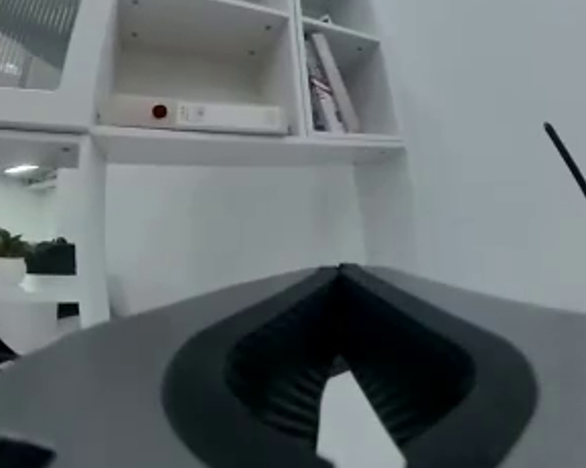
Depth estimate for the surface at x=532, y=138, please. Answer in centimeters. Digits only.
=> 69.4
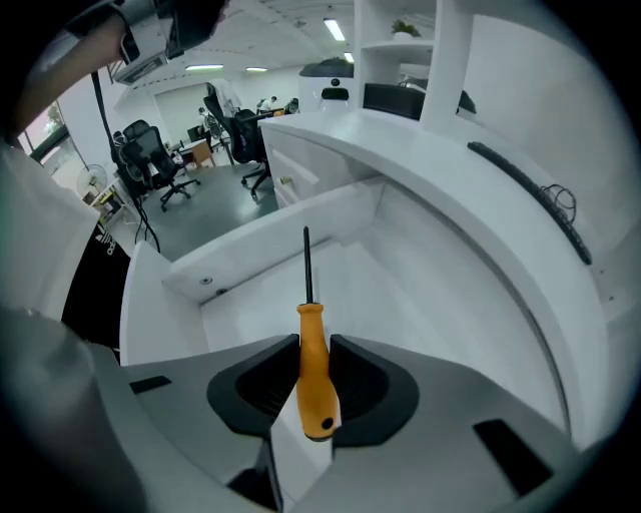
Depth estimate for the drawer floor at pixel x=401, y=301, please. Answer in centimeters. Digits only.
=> 16.4
